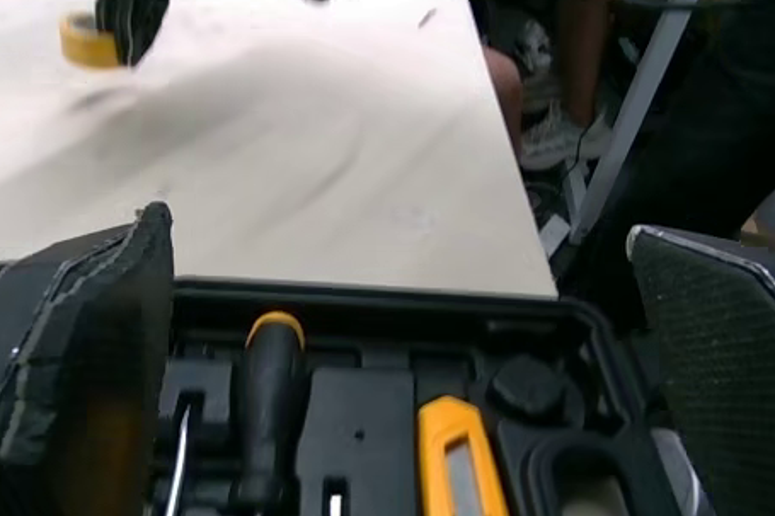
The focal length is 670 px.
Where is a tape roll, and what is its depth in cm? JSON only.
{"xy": [89, 46], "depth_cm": 37.7}
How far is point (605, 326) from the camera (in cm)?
27.0
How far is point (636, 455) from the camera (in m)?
0.233
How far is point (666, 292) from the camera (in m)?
0.090
